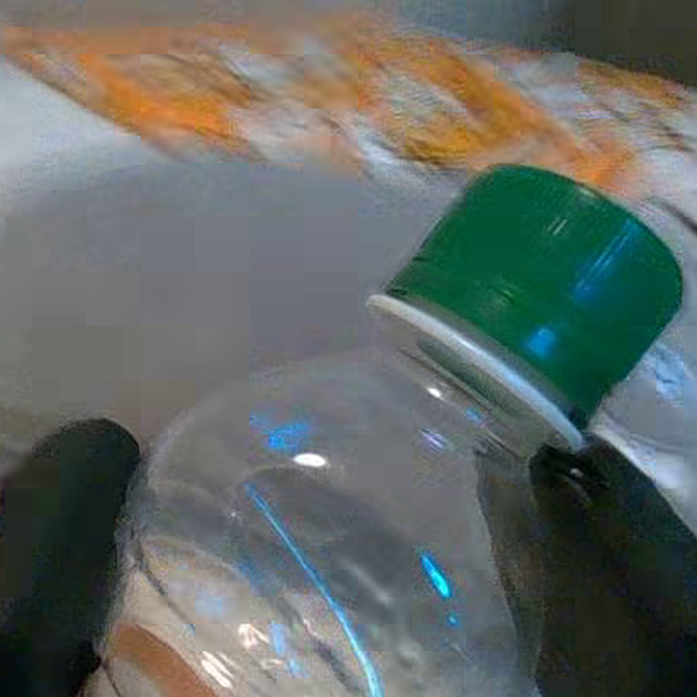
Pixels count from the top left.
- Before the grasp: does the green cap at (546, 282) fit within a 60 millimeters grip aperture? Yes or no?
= Yes.
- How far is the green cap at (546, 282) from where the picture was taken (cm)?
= 7.4
